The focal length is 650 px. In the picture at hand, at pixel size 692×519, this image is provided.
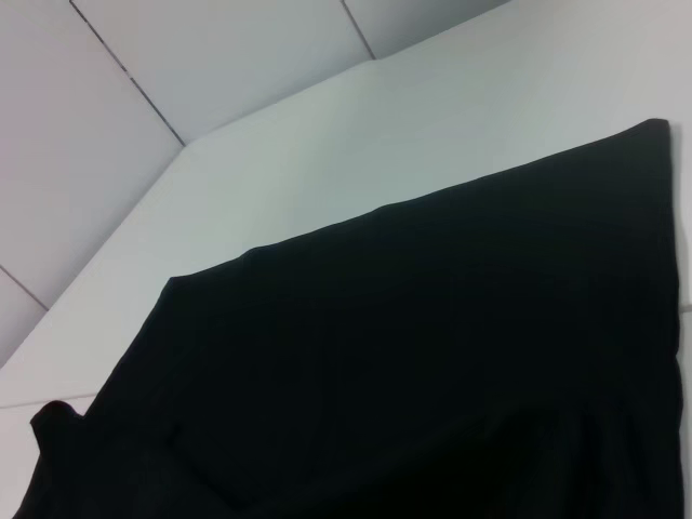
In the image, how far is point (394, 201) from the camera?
609 mm

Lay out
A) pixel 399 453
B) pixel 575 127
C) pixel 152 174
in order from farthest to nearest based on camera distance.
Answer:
pixel 152 174 → pixel 575 127 → pixel 399 453

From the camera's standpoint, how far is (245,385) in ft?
1.682

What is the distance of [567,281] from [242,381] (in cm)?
26.0

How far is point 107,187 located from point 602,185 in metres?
0.818

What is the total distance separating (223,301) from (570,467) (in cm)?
40.6

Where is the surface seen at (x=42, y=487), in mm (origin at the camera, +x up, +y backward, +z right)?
(-189, -552, -259)

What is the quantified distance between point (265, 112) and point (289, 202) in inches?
15.11

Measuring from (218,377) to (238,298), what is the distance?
105 mm

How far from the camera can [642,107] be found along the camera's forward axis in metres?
0.509

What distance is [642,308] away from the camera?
0.362 meters

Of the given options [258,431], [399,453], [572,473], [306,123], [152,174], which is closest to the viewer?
[572,473]

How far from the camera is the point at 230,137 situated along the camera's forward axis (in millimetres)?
1075

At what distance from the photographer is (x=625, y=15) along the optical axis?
641 mm

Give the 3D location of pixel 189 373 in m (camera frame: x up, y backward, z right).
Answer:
(-0.098, -0.573, -0.142)

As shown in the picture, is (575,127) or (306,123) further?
(306,123)

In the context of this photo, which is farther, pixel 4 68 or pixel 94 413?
pixel 4 68

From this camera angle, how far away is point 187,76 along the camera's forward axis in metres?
1.084

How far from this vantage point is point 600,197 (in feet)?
1.480

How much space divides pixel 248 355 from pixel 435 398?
0.201 meters

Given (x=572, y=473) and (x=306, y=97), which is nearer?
(x=572, y=473)

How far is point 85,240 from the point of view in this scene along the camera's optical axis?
1.010m

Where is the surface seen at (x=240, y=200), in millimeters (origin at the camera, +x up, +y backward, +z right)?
(77, -832, -143)
